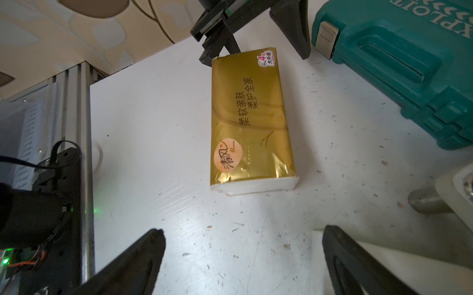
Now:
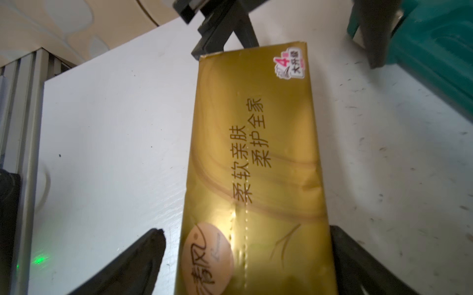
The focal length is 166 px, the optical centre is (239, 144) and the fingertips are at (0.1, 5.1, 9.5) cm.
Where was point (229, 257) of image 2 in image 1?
[239, 149]
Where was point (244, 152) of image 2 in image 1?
[243, 103]
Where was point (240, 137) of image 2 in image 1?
[241, 97]
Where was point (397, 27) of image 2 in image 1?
[336, 39]
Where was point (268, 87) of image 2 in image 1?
[254, 71]
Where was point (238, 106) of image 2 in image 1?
[238, 82]
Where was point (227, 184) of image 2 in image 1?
[236, 119]
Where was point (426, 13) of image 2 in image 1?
[350, 30]
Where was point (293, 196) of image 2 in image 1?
[270, 119]
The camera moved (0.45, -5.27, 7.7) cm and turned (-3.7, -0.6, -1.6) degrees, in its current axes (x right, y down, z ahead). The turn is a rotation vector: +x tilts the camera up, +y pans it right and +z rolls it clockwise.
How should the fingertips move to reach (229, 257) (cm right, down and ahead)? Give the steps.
In image 1: (239, 149)
Lens distortion: small
Without the rotation = (239, 149) rotated by (3.7, 0.6, 1.6) degrees = (241, 138)
Disparity in y = 138 - 257 = -119 px
Pixels from centre = 138 - 144 = -6 px
Depth = (focal length * move down - pixels from centre * move ahead) / disparity = (166 * (-5.27) - (-6) * 7.7) / (-119) = (-874.82 - (-46.2)) / (-119) = -828.62 / (-119) = 7.0 cm
Right of the camera ≈ -0.4 cm
Down from the camera ≈ 4.4 cm
From the fingertips = (right, down, depth) - fingertips = (-0.4, 4.4, 7.0) - (0.1, 5.1, 9.5) = (-0.5, -0.7, -2.5) cm
Would closing now pinch that exact spot? maybe
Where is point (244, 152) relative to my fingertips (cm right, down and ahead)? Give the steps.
In image 1: (243, 103)
Lens distortion: small, but non-square pixels can throw off triangulation
Estimated depth ≈ 8.7 cm
Right of the camera = (x - centre x) * depth / focal length = (244 - 239) * 8.7 / 166 = 0.3 cm
Down from the camera = (y - centre y) * depth / focal length = (152 - 144) * 8.7 / 166 = 0.4 cm
From the fingertips = (right, down, depth) - fingertips = (0.3, 0.4, 8.7) - (0.1, 5.1, 9.5) = (0.2, -4.7, -0.8) cm
Would closing now pinch that exact spot? no
